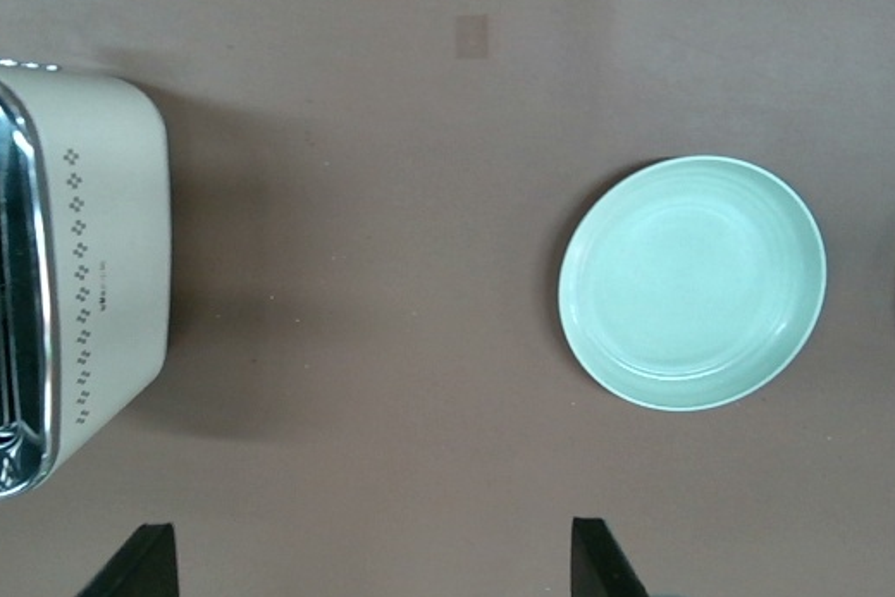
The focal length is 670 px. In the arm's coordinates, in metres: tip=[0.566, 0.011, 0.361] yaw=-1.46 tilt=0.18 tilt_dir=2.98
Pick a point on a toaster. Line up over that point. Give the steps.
Toaster: at (19, 174)
Spot straight below the gripper: (429, 240)
Offset right in the image: about -0.198 m
Offset up in the image: about 0.073 m
Image right, in the arm's axes = (cos(yaw), sin(yaw)) = (cos(-1.46), sin(-1.46)) = (0.111, -0.994)
Image up, in the arm's axes = (-sin(yaw), cos(yaw)) = (0.994, 0.111)
Move = offset right * image right + offset up * image up = -0.198 * (0.111, -0.994) + 0.073 * (0.994, 0.111) = (0.051, 0.205) m
Goal = tip + move = (0.566, 0.011) + (0.051, 0.205) = (0.617, 0.216) m
Length of the move = sqrt(0.051^2 + 0.205^2) = 0.211 m
Already lined up (within 0.02 m)? 0.211 >= 0.02, so no
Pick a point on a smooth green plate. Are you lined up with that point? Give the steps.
Smooth green plate: at (696, 267)
Spot straight below the gripper: (429, 240)
Offset right in the image: about 0.205 m
Offset up in the image: about -0.023 m
Image right, in the arm's axes = (cos(yaw), sin(yaw)) = (cos(-1.46), sin(-1.46)) = (0.111, -0.994)
Image up, in the arm's axes = (-sin(yaw), cos(yaw)) = (0.994, 0.111)
Move = offset right * image right + offset up * image up = 0.205 * (0.111, -0.994) + (-0.023) * (0.994, 0.111) = (0.000, -0.206) m
Goal = tip + move = (0.566, 0.011) + (0.000, -0.206) = (0.566, -0.195) m
Length of the move = sqrt(0.000^2 + (-0.206)^2) = 0.206 m
Lined up (within 0.02 m)? 0.206 >= 0.02, so no
